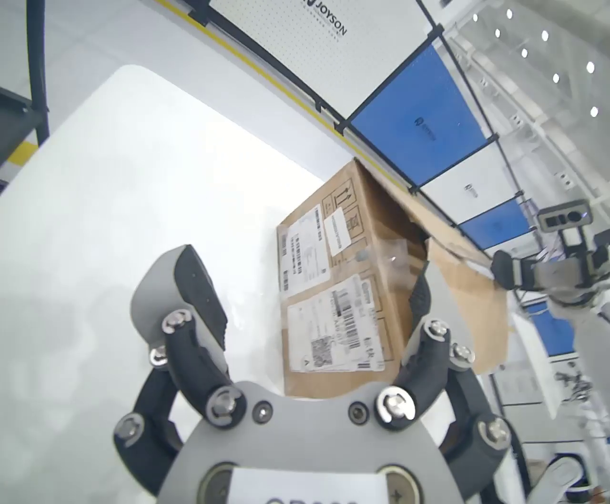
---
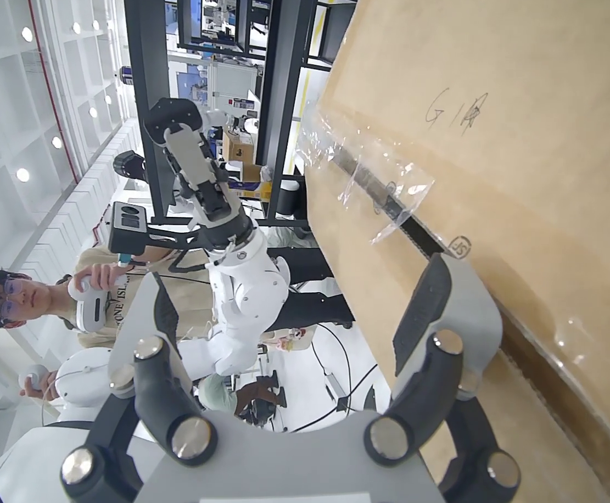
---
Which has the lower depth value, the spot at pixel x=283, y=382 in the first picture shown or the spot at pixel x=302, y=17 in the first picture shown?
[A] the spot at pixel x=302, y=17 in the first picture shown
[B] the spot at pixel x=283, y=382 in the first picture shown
[B] the spot at pixel x=283, y=382 in the first picture shown
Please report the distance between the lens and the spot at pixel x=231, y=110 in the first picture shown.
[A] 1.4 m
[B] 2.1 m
[A] 1.4 m
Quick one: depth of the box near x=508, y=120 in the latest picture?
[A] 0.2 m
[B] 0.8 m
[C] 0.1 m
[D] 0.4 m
[C] 0.1 m
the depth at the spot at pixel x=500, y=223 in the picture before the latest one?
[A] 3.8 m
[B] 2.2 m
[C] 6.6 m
[A] 3.8 m
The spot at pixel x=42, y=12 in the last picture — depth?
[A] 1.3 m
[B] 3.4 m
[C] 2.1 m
[B] 3.4 m
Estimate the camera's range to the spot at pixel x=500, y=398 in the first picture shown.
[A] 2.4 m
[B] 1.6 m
[A] 2.4 m
